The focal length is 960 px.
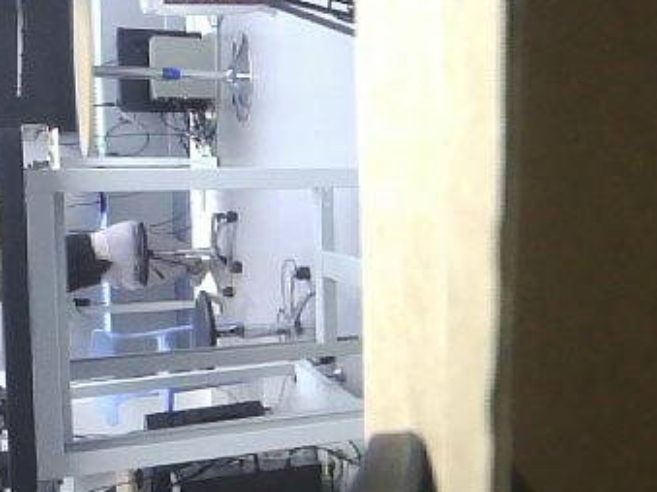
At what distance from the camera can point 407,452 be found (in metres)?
0.109

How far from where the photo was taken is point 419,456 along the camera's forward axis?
108mm

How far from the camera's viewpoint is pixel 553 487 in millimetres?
92

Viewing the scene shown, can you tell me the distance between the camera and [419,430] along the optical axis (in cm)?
11.6
